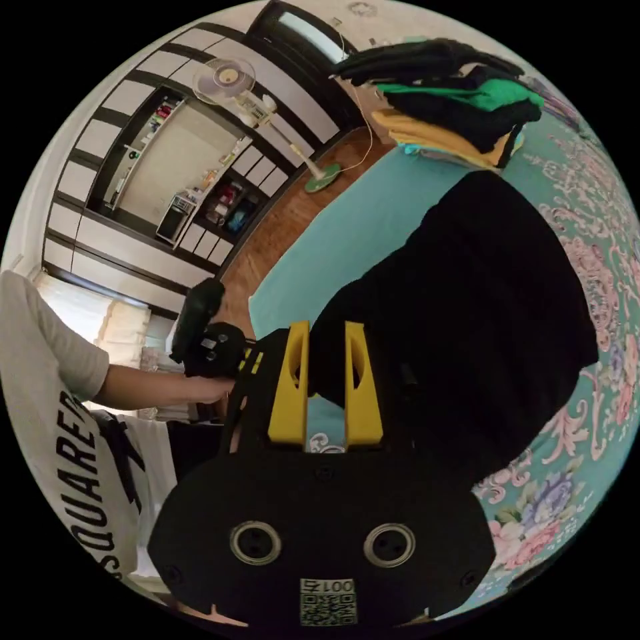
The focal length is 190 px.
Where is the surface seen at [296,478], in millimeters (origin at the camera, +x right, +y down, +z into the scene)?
(-7, 43, 43)

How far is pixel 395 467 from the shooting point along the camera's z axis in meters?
0.044

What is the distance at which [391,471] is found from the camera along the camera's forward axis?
43 mm

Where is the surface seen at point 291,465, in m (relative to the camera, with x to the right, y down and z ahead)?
(-0.009, 0.041, 0.046)

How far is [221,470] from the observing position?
0.042 meters

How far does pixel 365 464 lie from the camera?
0.151ft

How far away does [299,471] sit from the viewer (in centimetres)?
4.4

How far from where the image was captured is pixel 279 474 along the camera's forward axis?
4.3cm

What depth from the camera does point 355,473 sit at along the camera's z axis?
4.4 centimetres

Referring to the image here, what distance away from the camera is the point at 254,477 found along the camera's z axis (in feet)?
0.138

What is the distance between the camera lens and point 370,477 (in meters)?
0.042

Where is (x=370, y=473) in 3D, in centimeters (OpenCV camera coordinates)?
(1.4, 4.2, 4.3)
